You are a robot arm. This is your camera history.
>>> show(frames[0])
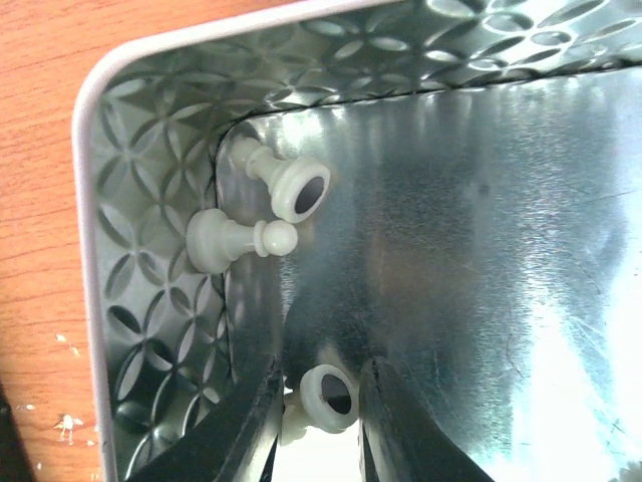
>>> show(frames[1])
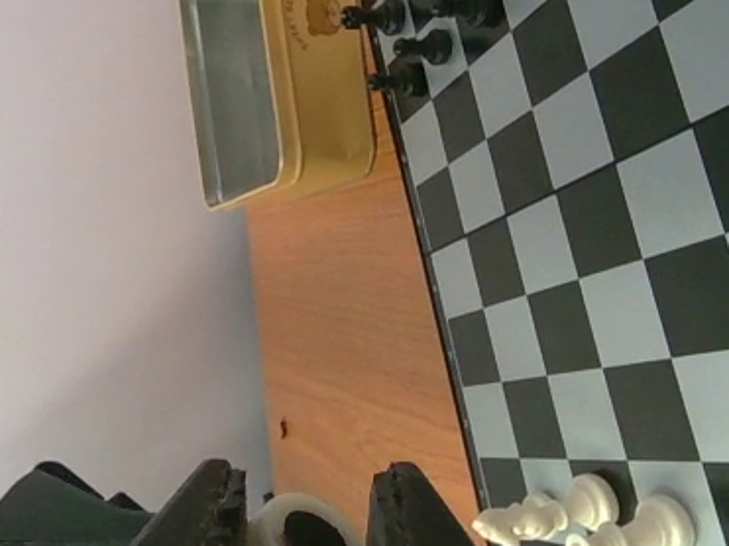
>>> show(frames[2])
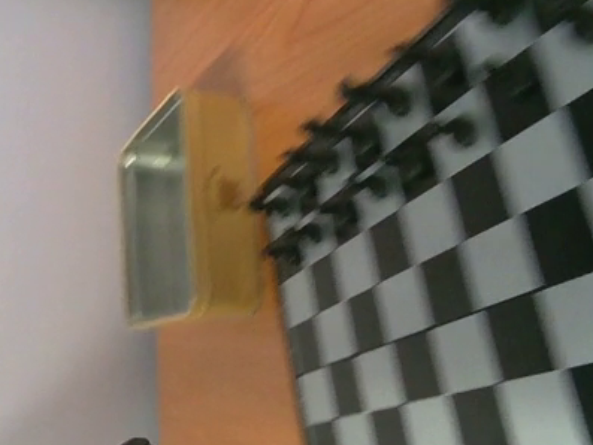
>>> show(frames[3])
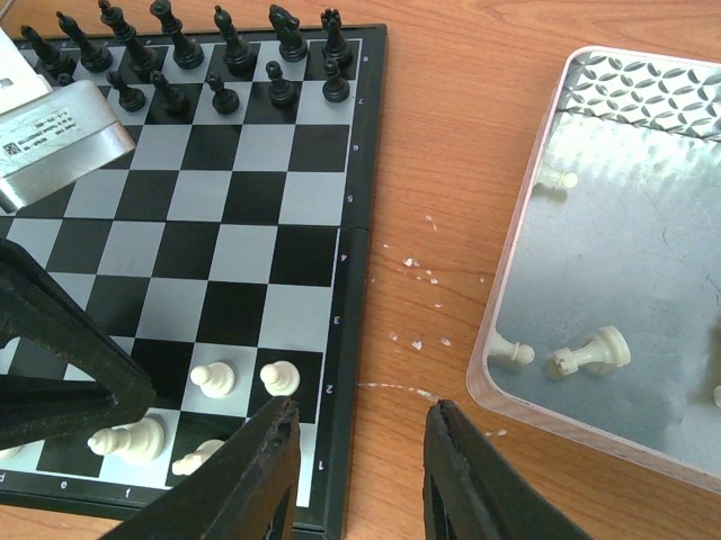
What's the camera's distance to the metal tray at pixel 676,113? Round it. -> Somewhere near 22 centimeters.
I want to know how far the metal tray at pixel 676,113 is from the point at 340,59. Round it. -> My estimate is 18 centimeters.
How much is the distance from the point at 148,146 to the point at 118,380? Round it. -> ~15 centimeters
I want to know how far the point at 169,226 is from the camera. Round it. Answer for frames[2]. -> The camera is 61 centimeters from the point at 169,226.
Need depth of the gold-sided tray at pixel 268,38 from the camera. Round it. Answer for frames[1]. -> Depth: 41 centimeters.
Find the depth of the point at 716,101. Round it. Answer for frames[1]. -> Roughly 22 centimeters from the viewpoint.
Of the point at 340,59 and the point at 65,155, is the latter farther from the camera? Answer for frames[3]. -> no
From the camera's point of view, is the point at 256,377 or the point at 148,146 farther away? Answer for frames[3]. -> The point at 148,146, it's more distant.
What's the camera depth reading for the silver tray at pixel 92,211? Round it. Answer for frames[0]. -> Looks like 6 centimeters.
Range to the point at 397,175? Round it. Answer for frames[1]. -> Its depth is about 42 centimeters.
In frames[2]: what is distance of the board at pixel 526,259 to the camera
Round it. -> Somewhere near 24 centimeters.
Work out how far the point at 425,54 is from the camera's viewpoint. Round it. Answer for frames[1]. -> Approximately 32 centimeters.
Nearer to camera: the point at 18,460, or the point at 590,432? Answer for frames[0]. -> That would be the point at 590,432.
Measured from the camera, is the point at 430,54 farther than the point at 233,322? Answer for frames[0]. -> no
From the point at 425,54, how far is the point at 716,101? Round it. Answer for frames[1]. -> Estimated: 14 centimeters.
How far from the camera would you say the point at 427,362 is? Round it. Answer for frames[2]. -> Estimated at 28 centimeters.
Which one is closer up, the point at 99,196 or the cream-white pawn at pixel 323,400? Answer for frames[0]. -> That would be the point at 99,196.
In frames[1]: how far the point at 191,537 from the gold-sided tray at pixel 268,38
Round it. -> roughly 37 centimeters
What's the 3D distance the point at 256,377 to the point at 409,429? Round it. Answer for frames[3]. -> That's roughly 7 centimeters.
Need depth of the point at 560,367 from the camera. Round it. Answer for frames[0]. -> It's about 9 centimeters away.
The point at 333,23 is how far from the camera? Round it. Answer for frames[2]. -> About 39 centimeters.
